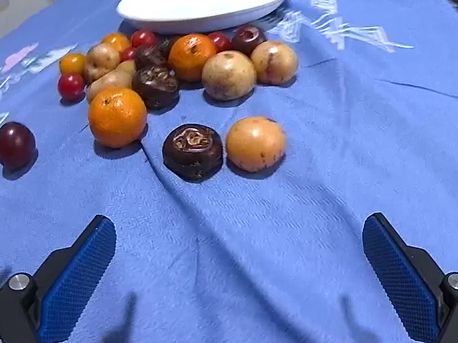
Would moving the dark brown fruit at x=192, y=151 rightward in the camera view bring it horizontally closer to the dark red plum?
No.

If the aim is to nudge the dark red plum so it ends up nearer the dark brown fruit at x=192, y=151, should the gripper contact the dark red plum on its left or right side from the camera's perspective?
Left.

